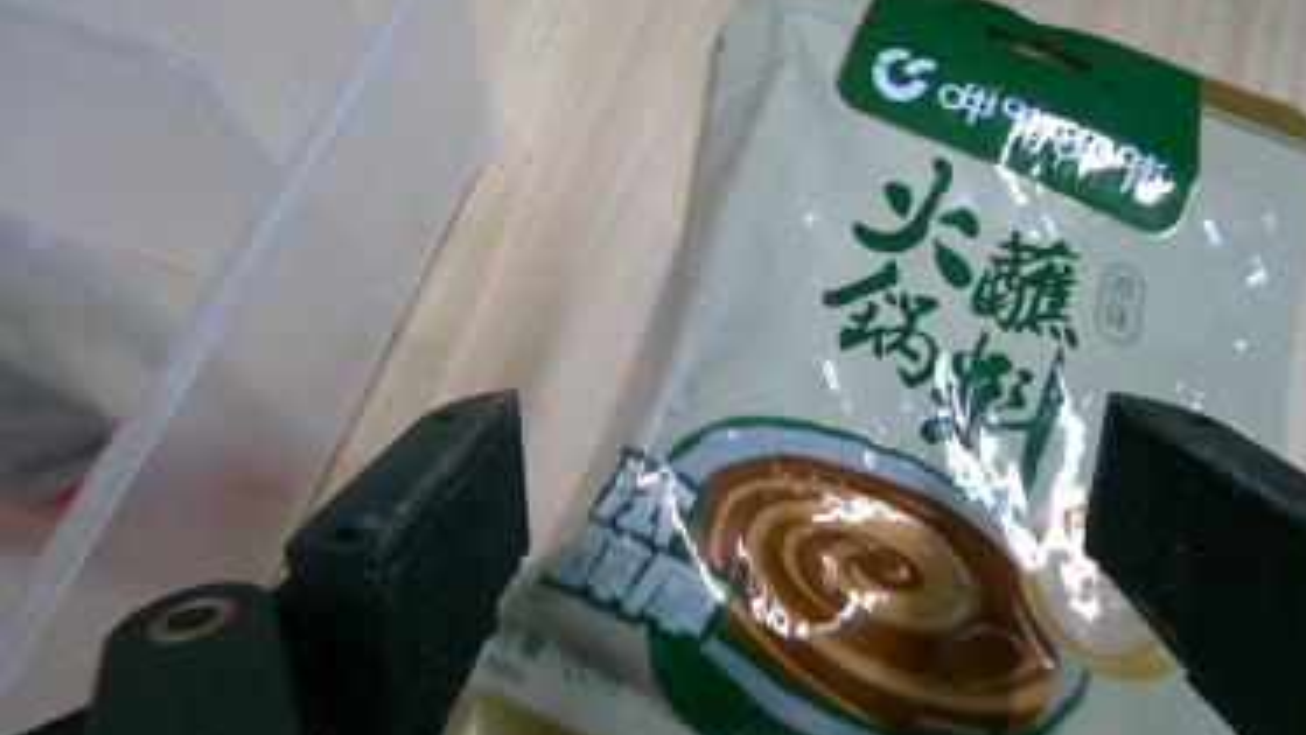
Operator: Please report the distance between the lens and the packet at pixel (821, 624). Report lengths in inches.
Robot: Around 4.2 in.
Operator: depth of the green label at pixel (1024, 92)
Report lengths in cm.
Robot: I'd estimate 15.1 cm.
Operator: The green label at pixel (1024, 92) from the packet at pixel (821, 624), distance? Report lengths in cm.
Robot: Just about 11.2 cm.
